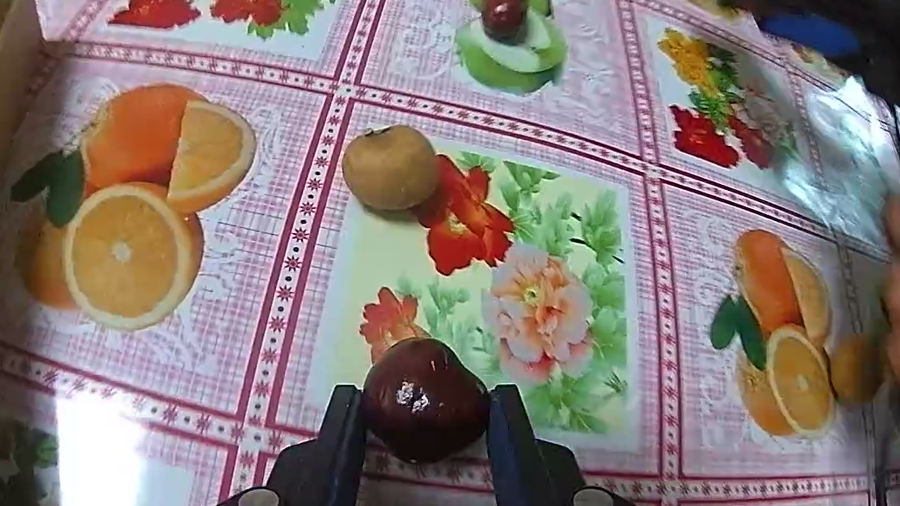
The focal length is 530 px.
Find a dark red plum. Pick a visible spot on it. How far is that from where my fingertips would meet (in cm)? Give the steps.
Where the fingertips would meet: pixel (423, 403), depth ≈ 13.1 cm
Dark red plum: pixel (421, 406), depth ≈ 11.1 cm
Forward = object depth - fingertip depth = 11.1 - 13.1 = -2.0 cm
Right of the fingertips ≈ 0.0 cm
Down from the fingertips ≈ -0.4 cm
Distance = √(forward² + right² + down²) = √((-2.0)² + 0.0² + (-0.4)²) = 2.0 cm
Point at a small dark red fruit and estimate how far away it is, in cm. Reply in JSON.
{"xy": [499, 10], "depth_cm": 20.2}
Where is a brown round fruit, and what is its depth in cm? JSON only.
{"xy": [389, 165], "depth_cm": 14.6}
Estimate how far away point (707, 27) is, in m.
0.260
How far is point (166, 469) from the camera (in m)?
0.118
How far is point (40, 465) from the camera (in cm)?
10.8
